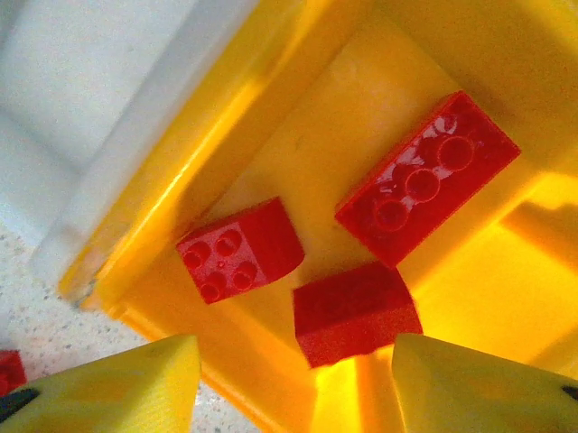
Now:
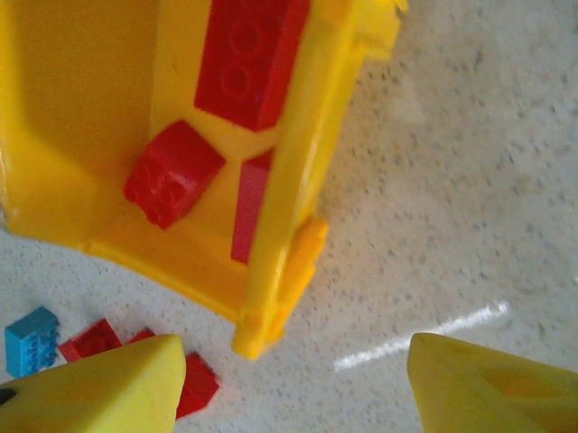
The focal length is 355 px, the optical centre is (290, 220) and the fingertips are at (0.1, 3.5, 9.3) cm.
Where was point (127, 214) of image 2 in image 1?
[162, 270]
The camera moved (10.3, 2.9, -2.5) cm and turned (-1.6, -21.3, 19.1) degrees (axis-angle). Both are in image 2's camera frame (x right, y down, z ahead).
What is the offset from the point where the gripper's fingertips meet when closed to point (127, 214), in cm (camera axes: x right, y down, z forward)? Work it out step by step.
In image 1: (162, 270)
Lens distortion: small
Corrected for the turn = (162, 270) rotated by (1.6, 21.3, -19.1) degrees = (317, 273)
Disparity in x = 317 - 127 = 190 px
Pixels from centre = 317 - 290 = 27 px
Depth = (focal length · move right - pixels from centre · move ahead) / disparity = (355 · 10.3 - 27 · (-2.5)) / 190 = (3656.5 - (-67.5)) / 190 = 3724 / 190 = 19.6 cm
Right of the camera = (x - centre x) · depth / focal length = (127 - 290) · 19.6 / 355 = -9.0 cm
Down from the camera = (y - centre y) · depth / focal length = (214 - 220) · 19.6 / 355 = -0.3 cm
Offset = (right, down, depth) - fingertips = (-9.0, -0.3, 19.6) - (0.1, 3.5, 9.3) = (-9.1, -3.8, 10.3) cm
If I closed now, would that point be between the fingertips? no
